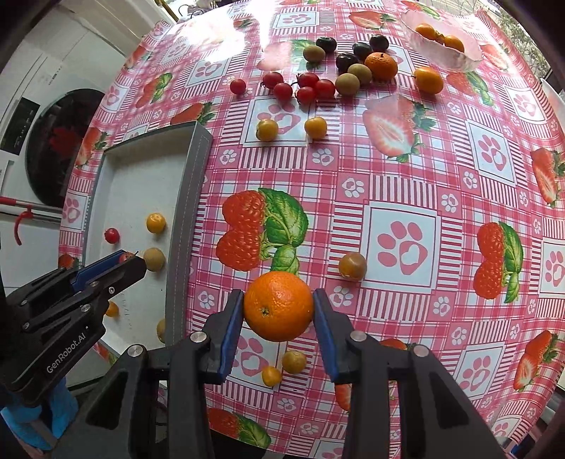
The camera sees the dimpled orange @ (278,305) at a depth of 0.10 m.
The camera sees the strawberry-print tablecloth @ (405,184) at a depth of 0.16 m.
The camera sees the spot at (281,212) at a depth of 0.19 m.
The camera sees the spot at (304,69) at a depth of 0.20 m.
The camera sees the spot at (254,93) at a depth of 0.22 m.
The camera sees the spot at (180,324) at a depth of 0.20 m.
